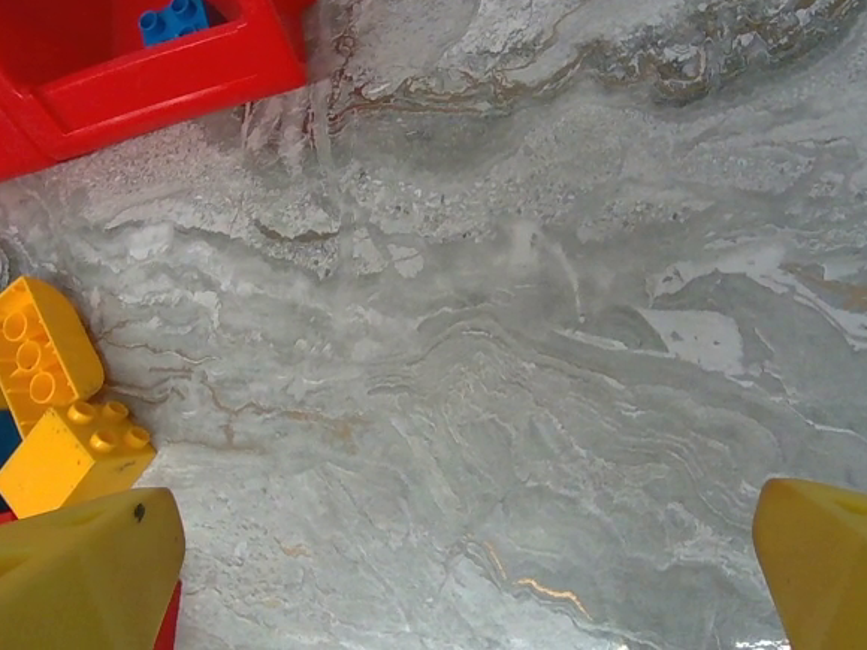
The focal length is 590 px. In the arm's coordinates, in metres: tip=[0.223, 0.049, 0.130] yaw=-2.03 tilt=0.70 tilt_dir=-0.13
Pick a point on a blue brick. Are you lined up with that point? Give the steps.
Blue brick: pixel (186, 15)
Where the gripper would land if lowered straight down: (556, 460)
Offset right in the image ≈ -0.143 m
Offset up in the image ≈ 0.184 m
Image right, in the arm's axes = (cos(yaw), sin(yaw)) = (cos(-2.03), sin(-2.03)) = (-0.443, -0.896)
Image up, in the arm's axes = (-sin(yaw), cos(yaw)) = (0.896, -0.443)
Move = offset right × image right + offset up × image up = -0.143 × (-0.443, -0.896) + 0.184 × (0.896, -0.443) = (0.228, 0.047) m
New position = tip + move = (0.223, 0.049) + (0.228, 0.047) = (0.451, 0.096) m
Distance to move = √(0.228² + 0.047²) = 0.233 m
Lined up (within 0.02 m)? 0.233 ≥ 0.02, so no
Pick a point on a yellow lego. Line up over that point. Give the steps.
Yellow lego: pixel (82, 452)
Where the gripper would land if lowered straight down: (556, 460)
Offset right in the image ≈ -0.172 m
Offset up in the image ≈ 0.004 m
Image right, in the arm's axes = (cos(yaw), sin(yaw)) = (cos(-2.03), sin(-2.03)) = (-0.443, -0.896)
Image up, in the arm's axes = (-sin(yaw), cos(yaw)) = (0.896, -0.443)
Move = offset right × image right + offset up × image up = -0.172 × (-0.443, -0.896) + 0.004 × (0.896, -0.443) = (0.080, 0.152) m
New position = tip + move = (0.223, 0.049) + (0.080, 0.152) = (0.303, 0.201) m
Distance to move = √(0.080² + 0.152²) = 0.172 m
Lined up already (within 0.02 m)? 0.172 ≥ 0.02, so no
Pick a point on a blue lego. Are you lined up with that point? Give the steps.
Blue lego: pixel (0, 434)
Where the gripper would land if lowered straight down: (556, 460)
Offset right in the image ≈ -0.234 m
Offset up in the image ≈ 0.010 m
Image right, in the arm's axes = (cos(yaw), sin(yaw)) = (cos(-2.03), sin(-2.03)) = (-0.443, -0.896)
Image up, in the arm's axes = (-sin(yaw), cos(yaw)) = (0.896, -0.443)
Move = offset right × image right + offset up × image up = -0.234 × (-0.443, -0.896) + 0.010 × (0.896, -0.443) = (0.113, 0.205) m
New position = tip + move = (0.223, 0.049) + (0.113, 0.205) = (0.336, 0.254) m
Distance to move = √(0.113² + 0.205²) = 0.234 m
Lined up (within 0.02 m)? 0.234 ≥ 0.02, so no
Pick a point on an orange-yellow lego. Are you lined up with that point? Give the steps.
Orange-yellow lego: pixel (47, 365)
Where the gripper would land if lowered straight down: (556, 460)
Offset right in the image ≈ -0.206 m
Offset up in the image ≈ 0.038 m
Image right, in the arm's axes = (cos(yaw), sin(yaw)) = (cos(-2.03), sin(-2.03)) = (-0.443, -0.896)
Image up, in the arm's axes = (-sin(yaw), cos(yaw)) = (0.896, -0.443)
Move = offset right × image right + offset up × image up = -0.206 × (-0.443, -0.896) + 0.038 × (0.896, -0.443) = (0.125, 0.168) m
New position = tip + move = (0.223, 0.049) + (0.125, 0.168) = (0.348, 0.217) m
Distance to move = √(0.125² + 0.168²) = 0.209 m
Lined up (within 0.02 m)? 0.209 ≥ 0.02, so no
